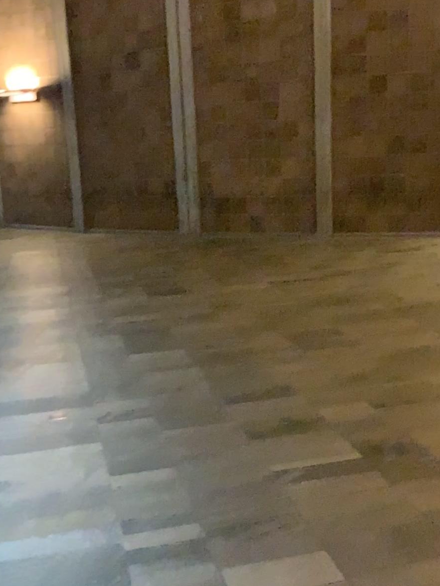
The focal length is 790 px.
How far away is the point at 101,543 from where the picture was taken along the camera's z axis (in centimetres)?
297

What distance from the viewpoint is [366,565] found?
273 centimetres

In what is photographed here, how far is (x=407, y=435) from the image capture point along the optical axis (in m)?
3.80

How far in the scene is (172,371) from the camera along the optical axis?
4.83 metres

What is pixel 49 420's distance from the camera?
4195mm

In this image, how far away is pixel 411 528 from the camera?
9.69 feet

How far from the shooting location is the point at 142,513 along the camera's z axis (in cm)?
318

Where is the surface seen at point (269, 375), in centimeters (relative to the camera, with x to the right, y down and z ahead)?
(29, 49, 471)

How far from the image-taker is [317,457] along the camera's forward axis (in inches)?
142

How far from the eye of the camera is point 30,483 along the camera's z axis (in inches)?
138
